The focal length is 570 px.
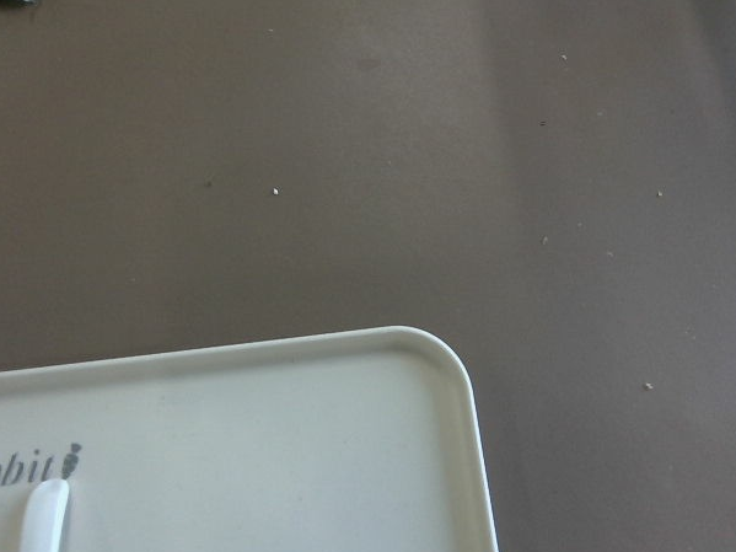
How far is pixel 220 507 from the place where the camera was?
0.266 meters

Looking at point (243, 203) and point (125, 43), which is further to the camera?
point (125, 43)

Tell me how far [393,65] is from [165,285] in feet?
0.578

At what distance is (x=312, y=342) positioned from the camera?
0.278 metres

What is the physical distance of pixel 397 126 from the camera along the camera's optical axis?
1.031 ft

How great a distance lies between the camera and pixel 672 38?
0.319 m

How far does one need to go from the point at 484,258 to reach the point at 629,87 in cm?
12.8

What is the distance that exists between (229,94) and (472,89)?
0.453ft

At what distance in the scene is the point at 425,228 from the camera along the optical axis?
0.299 metres

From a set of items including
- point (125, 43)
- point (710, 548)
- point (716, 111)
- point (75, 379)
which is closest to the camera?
point (710, 548)

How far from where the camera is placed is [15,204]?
314mm

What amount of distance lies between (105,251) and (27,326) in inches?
2.16

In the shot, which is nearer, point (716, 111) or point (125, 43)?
point (716, 111)

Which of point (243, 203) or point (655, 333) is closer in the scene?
point (655, 333)

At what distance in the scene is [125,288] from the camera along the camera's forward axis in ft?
0.979

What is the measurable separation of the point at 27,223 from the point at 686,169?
0.356 m

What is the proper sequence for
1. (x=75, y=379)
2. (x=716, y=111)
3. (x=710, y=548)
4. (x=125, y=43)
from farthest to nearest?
(x=125, y=43), (x=716, y=111), (x=75, y=379), (x=710, y=548)

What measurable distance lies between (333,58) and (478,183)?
112mm

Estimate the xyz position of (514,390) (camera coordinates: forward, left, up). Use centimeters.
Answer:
(27.5, -7.1, -5.5)

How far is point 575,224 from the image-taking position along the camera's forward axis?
29.5 centimetres

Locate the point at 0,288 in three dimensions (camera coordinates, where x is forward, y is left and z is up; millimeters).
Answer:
(302, 197, -7)

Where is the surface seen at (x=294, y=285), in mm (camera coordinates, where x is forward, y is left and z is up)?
(294, 38, -5)

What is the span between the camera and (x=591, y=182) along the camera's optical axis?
30.0cm
